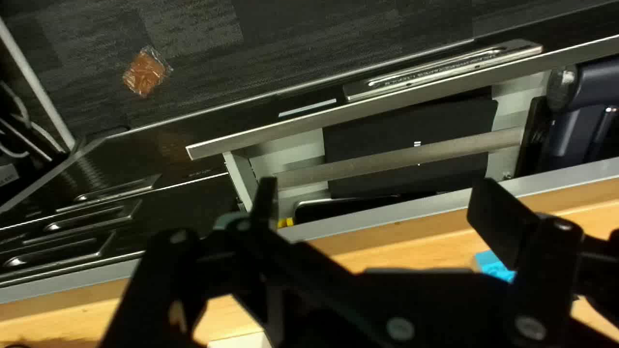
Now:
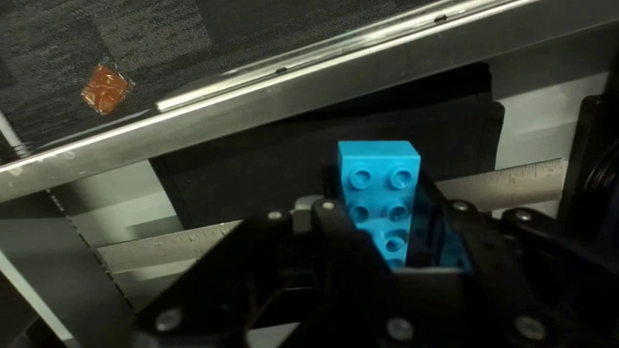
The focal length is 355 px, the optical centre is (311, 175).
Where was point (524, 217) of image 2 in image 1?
on the gripper
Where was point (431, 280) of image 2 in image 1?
on the gripper
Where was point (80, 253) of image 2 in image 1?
[252, 180]
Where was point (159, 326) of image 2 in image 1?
on the gripper
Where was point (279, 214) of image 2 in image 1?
on the gripper
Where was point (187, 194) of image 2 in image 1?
[331, 144]
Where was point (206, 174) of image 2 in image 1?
[344, 133]
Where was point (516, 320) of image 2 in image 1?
on the gripper
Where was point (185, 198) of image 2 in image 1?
[329, 146]
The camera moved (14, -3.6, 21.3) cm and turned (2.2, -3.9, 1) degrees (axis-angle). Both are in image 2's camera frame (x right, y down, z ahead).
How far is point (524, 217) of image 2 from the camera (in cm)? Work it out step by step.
Same point in image 1: it moves with the camera, so can't triangulate
Depth ≈ 11.8 cm
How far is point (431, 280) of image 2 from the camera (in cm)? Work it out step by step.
Same point in image 1: it moves with the camera, so can't triangulate
Depth ≈ 9.3 cm
